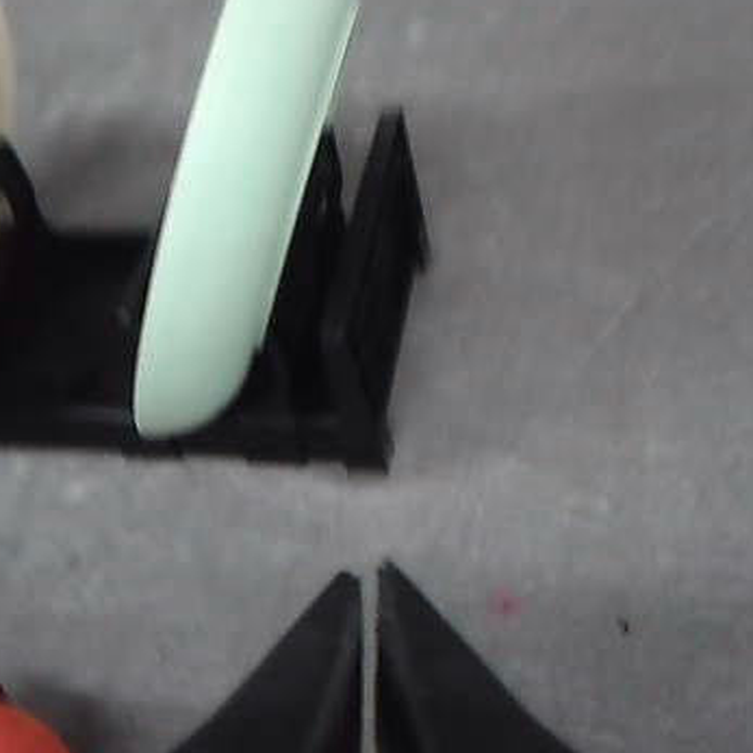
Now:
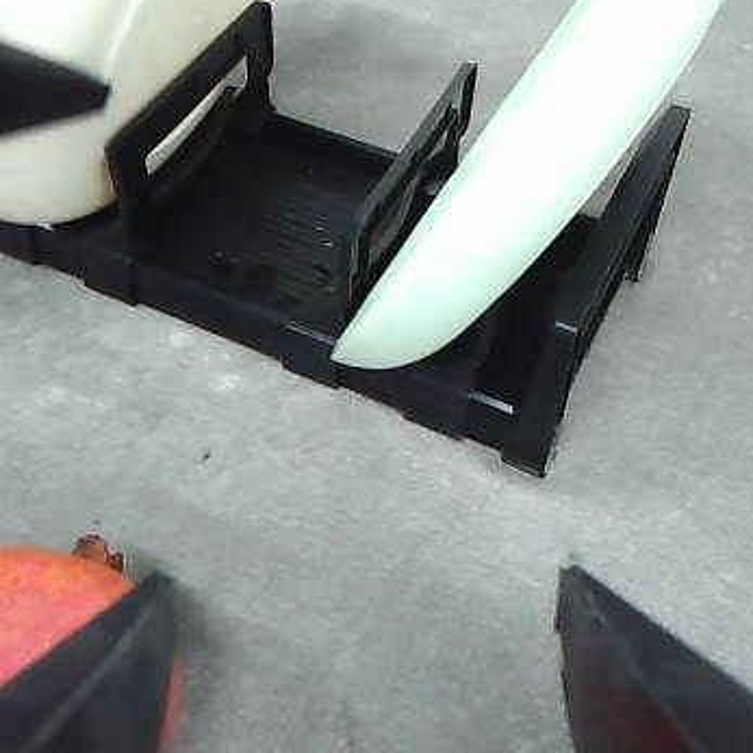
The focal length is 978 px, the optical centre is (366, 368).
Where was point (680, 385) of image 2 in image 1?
[487, 347]
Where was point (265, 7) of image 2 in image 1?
[1, 145]
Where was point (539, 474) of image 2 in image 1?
[382, 469]
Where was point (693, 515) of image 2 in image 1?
[527, 457]
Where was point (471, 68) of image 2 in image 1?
hidden
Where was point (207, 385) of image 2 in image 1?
[59, 497]
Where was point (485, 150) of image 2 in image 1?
[173, 202]
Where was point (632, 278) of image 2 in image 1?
[420, 268]
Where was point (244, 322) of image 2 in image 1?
[74, 428]
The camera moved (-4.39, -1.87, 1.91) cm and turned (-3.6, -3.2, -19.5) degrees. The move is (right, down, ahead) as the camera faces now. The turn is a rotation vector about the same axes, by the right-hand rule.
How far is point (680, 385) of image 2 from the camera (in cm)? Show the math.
Same point in image 1: (487, 347)
Lens distortion: small
With the camera's turn undone = (487, 347) rotated by (3.6, 3.2, 19.5) degrees = (553, 337)
Disparity in x = 553 − 680 = -127 px
Pixels from centre = 553 − 366 = 187 px
Depth = (focal length × move right − pixels from centre × move ahead) / disparity = (978 × (-4.39) − 187 × 1.91) / (-127) = (-4293.42 − 357.17) / (-127) = -4650.59 / (-127) = 36.6 cm
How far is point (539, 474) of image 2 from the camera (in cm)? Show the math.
Same point in image 1: (382, 469)
Lens distortion: small
With the camera's turn undone = (382, 469) rotated by (3.6, 3.2, 19.5) degrees = (411, 417)
Disparity in x = 411 − 539 = -128 px
Pixels from centre = 411 − 366 = 45 px
Depth = (focal length × move right − pixels from centre × move ahead) / disparity = (978 × (-4.39) − 45 × 1.91) / (-128) = (-4293.42 − 85.95) / (-128) = -4379.37 / (-128) = 34.2 cm
